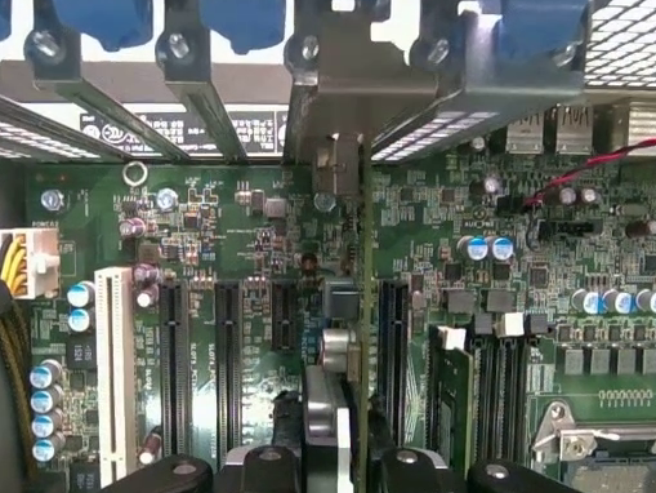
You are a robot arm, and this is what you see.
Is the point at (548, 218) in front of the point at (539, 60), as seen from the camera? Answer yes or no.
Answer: No
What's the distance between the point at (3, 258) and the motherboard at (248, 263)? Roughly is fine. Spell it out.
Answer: Eighty-one millimetres
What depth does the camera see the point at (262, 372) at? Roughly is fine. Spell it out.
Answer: One hundred ninety-one millimetres
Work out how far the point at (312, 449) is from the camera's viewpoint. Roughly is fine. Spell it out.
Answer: One hundred eleven millimetres
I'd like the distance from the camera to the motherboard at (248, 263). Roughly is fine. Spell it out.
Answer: One hundred eighty-nine millimetres
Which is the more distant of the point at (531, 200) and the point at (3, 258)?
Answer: The point at (531, 200)
